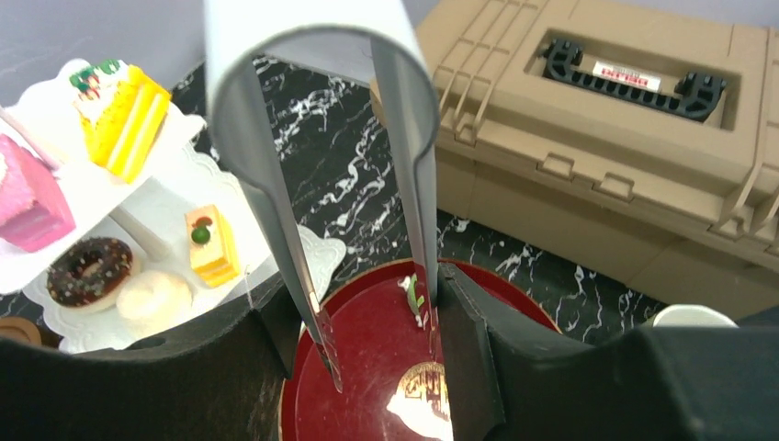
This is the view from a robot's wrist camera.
Q: Listing the pink cake seen at <36, 216> and the white mug by position from left to right, someone accidentally reversed the order. Which ended up first, the white mug or the pink cake seen at <36, 216>? Format: JSON
A: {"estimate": "the white mug"}
Q: If the wrist camera were remounted upside down, on which side of the yellow cake seen at <122, 101> would the gripper show up in its photos, right or left? Format: JSON
A: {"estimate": "left"}
Q: An arrow in the image starts at the pink cake seen at <36, 216> and ends at the white mug. Ignoring vertical movement, which way does it point, right or left? Format: JSON
A: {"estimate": "right"}
Q: After a vertical flip of this frame, where would the yellow cake seen at <122, 101> appear: right or left? Format: JSON
A: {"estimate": "left"}
Q: Suppose someone insists the white mug is not closer to the camera than the pink cake seen at <36, 216>. Are they right or wrong? Format: JSON
A: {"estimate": "right"}
